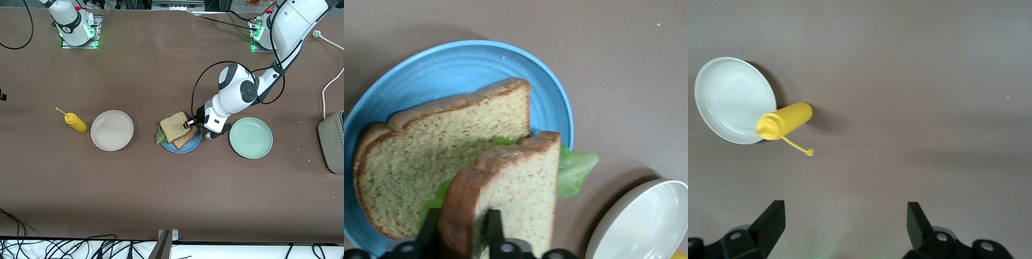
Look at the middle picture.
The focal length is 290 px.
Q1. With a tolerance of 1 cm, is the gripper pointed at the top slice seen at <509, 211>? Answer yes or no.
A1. No.

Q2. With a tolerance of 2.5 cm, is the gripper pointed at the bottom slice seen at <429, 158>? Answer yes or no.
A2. No.

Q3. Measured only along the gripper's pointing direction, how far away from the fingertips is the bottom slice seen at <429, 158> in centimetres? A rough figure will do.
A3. 5

